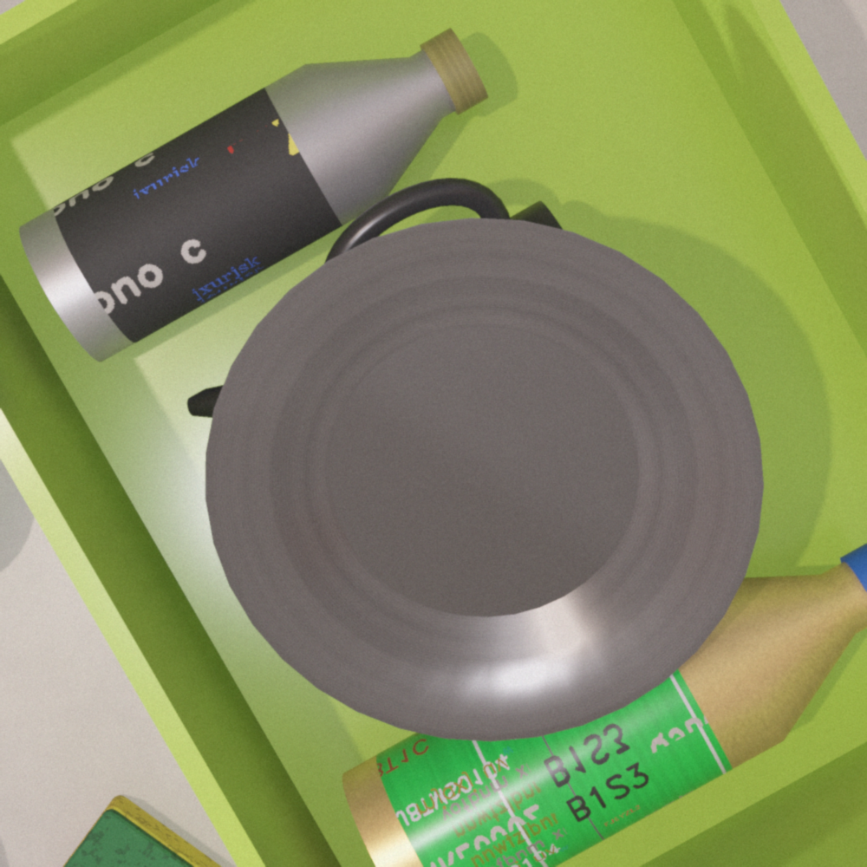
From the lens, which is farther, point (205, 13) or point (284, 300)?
point (205, 13)

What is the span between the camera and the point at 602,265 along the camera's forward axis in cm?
60.9

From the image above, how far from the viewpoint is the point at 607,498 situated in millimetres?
652

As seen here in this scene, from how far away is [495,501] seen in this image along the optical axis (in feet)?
2.147

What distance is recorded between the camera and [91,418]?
733mm

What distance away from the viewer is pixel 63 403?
2.339 ft

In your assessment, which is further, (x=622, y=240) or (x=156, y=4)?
(x=622, y=240)

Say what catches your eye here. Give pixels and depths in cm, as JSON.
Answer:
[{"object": "bottle", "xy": [241, 191], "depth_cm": 66.8}]

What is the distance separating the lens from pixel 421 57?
0.686 metres

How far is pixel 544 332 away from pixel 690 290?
119 mm

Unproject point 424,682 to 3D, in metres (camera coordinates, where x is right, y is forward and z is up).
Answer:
(-0.003, 0.667, -0.090)

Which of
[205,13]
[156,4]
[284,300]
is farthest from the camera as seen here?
[205,13]

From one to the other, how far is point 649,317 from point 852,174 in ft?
0.268

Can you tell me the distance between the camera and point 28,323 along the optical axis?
0.729m

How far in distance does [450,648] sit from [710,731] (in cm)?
10.0

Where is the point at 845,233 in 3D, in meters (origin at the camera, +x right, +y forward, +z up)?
(0.146, 0.654, 0.071)

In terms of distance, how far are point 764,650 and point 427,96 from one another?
9.40 inches

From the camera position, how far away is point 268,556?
2.143ft
